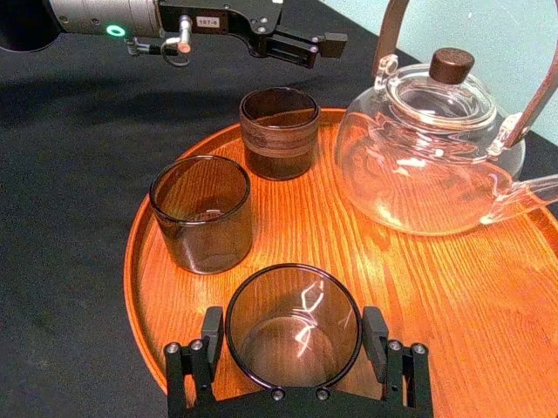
Operator: In this image, is the small white rectangular label @ (207, 21) over 0.1 meters away from the camera? Return JSON.
Robot: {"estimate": true}
Operator: Compare the depth of the spot at pixel (28, 377) and the spot at pixel (448, 212). Which is farther? Return JSON.
Robot: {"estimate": "spot at pixel (448, 212)"}
Operator: Which is further into the scene, the spot at pixel (337, 238) or the spot at pixel (448, 130)? Return JSON.
Robot: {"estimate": "spot at pixel (337, 238)"}
Operator: Which is the more distant of the spot at pixel (519, 95) and the spot at pixel (454, 392)? Return JSON.
Robot: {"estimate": "spot at pixel (519, 95)"}
Operator: Need depth of the spot at pixel (54, 229) from the camera. Report lengths in meters. Return JSON.
Robot: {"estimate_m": 0.28}
